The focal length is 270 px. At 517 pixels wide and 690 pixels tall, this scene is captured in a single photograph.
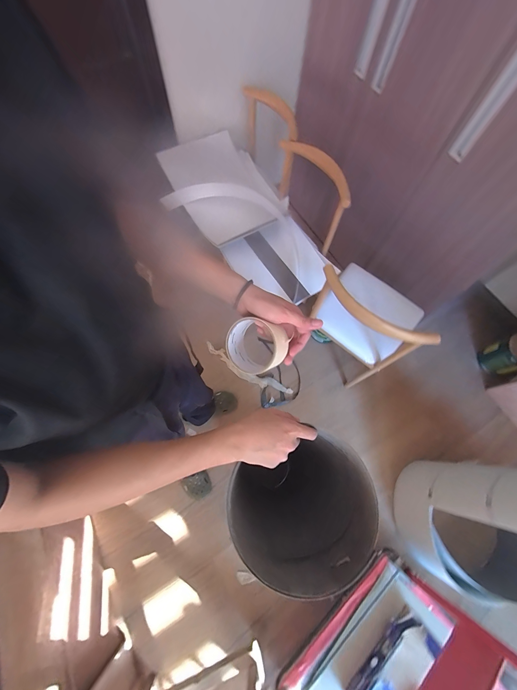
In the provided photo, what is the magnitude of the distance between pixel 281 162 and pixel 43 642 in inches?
78.31

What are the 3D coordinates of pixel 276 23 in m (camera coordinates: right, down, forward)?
(0.067, -1.213, 1.011)

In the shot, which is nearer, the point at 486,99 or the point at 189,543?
the point at 486,99

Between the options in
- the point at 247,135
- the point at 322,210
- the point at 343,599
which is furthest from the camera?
the point at 322,210

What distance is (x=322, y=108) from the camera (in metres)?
1.202

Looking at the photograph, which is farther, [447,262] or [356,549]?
[447,262]

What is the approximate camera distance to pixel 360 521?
426mm

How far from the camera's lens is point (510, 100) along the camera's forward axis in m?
0.681

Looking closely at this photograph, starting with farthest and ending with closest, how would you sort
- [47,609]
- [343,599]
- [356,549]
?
1. [343,599]
2. [47,609]
3. [356,549]

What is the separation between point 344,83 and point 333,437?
139.3cm

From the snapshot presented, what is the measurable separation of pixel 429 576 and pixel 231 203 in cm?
181.5

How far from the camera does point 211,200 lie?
4.070 feet

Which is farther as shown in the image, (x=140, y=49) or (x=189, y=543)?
(x=189, y=543)

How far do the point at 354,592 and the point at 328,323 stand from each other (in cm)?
102.8

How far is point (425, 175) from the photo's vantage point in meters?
1.058

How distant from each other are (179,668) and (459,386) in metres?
1.845

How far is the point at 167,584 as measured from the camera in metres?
1.104

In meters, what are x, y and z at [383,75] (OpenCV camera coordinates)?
(0.443, -0.957, 0.950)

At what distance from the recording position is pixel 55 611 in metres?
0.874

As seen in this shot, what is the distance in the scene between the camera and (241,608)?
105.6 centimetres

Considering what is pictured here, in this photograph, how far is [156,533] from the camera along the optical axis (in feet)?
3.806

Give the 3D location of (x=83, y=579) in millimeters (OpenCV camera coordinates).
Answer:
(-659, 886, 1009)

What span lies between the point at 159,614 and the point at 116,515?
0.414m
